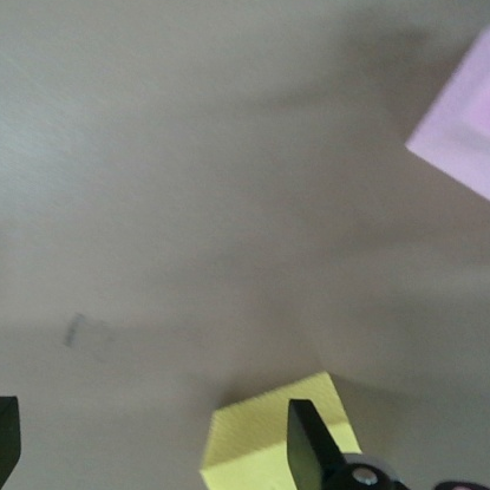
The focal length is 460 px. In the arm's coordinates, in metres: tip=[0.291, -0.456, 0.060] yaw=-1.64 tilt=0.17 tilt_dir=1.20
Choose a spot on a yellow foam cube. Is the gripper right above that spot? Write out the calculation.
Yellow foam cube: pixel (273, 448)
Where the gripper would land: (184, 368)
Gap right in the image: about 0.043 m
Gap up in the image: about -0.012 m
Image right, in the arm's axes = (cos(yaw), sin(yaw)) = (cos(-1.64), sin(-1.64)) = (-0.069, -0.998)
Image up, in the arm's axes = (-sin(yaw), cos(yaw)) = (0.998, -0.069)
Move = gap right * image right + gap up * image up = 0.043 * (-0.069, -0.998) + (-0.012) * (0.998, -0.069) = (-0.015, -0.042) m
Goal = tip + move = (0.291, -0.456) + (-0.015, -0.042) = (0.276, -0.498) m
Distance to move = sqrt((-0.015)^2 + (-0.042)^2) = 0.045 m
Lined up (within 0.02 m)? 0.045 >= 0.02, so no
